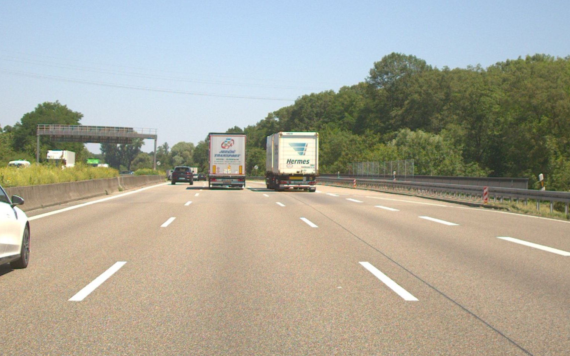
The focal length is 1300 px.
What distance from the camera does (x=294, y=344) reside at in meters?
11.2

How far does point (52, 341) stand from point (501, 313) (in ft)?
16.0

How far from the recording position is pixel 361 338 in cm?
1160

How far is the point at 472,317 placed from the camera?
43.5 feet

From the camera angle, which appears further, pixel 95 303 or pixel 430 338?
pixel 95 303

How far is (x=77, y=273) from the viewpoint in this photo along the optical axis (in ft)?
59.8

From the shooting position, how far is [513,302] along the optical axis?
1480cm

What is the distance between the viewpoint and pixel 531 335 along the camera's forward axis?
1193 centimetres

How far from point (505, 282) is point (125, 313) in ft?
20.2

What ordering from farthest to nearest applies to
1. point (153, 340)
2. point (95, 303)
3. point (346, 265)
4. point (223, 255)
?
1. point (223, 255)
2. point (346, 265)
3. point (95, 303)
4. point (153, 340)

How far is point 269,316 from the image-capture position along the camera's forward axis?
43.1ft

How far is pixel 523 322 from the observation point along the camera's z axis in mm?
12848

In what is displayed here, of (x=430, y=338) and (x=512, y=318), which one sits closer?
(x=430, y=338)

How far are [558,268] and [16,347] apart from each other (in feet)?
36.4

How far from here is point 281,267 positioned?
64.5ft

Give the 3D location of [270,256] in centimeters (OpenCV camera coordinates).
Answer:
(-25, 131, 2165)

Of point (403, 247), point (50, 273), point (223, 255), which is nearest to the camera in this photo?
point (50, 273)

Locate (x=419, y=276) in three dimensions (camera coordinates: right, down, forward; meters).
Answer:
(1.88, 1.37, 18.16)

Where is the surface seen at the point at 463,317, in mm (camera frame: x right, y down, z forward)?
(1817, 1416, 13296)

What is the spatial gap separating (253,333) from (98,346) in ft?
5.21

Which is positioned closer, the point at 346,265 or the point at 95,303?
the point at 95,303

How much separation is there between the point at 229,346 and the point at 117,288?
5419 mm

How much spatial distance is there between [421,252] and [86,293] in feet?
30.8
